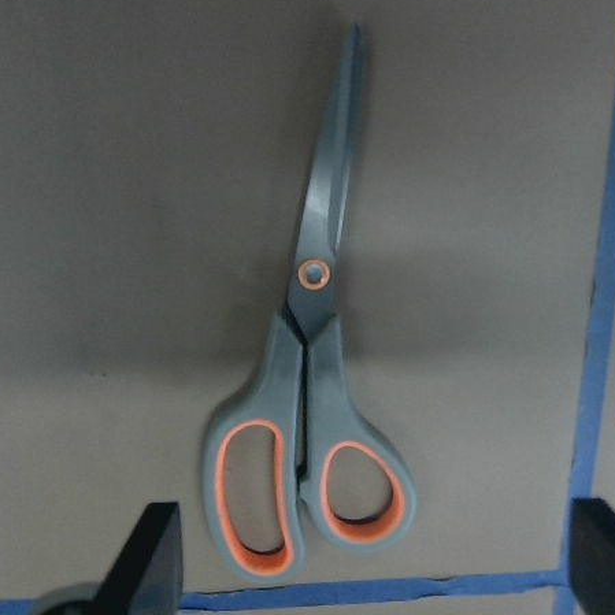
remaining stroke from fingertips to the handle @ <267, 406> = 62 millimeters
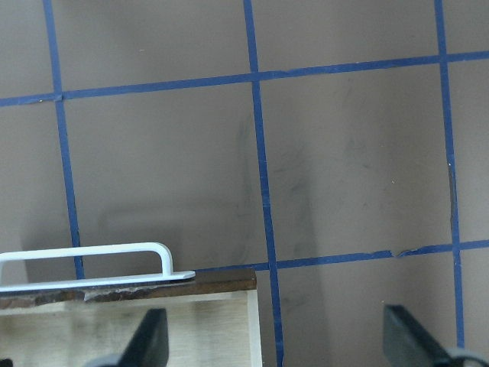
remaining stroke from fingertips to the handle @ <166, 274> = 156 millimeters
